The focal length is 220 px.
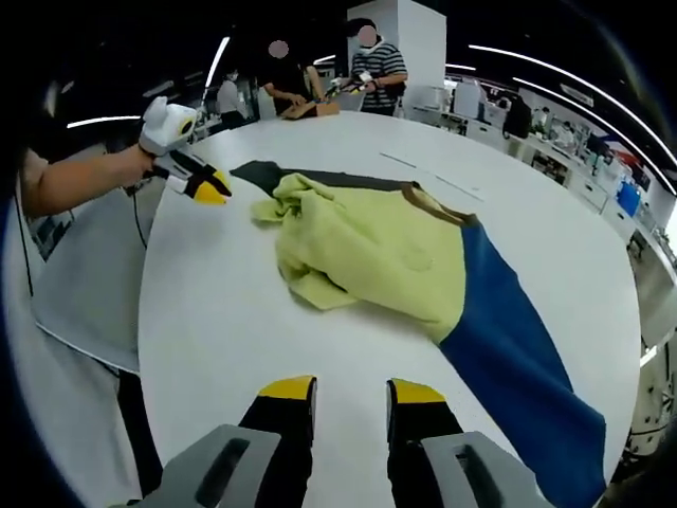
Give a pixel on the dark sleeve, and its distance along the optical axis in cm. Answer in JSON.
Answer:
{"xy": [353, 181], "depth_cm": 37.7}

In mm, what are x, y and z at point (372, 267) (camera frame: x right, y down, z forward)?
(22, -4, 178)

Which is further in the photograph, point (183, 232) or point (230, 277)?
point (183, 232)

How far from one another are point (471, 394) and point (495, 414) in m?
0.029

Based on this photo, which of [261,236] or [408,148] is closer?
[261,236]

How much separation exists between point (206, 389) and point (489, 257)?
1.058 ft

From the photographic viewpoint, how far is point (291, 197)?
0.281m

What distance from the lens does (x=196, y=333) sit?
0.180 metres

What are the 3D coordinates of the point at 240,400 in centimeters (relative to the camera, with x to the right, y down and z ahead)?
(-8.1, 9.9, 13.9)

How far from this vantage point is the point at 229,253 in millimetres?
253

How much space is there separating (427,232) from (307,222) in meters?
0.150

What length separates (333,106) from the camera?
1.139 meters

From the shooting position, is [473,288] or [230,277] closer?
[473,288]

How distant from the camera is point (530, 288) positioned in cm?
20.2

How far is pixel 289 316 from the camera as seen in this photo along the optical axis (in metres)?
0.188

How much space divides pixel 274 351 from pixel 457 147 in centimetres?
76.6

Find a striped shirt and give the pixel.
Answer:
(373, 64)

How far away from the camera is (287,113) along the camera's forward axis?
1188 millimetres

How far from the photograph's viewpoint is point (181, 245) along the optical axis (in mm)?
289
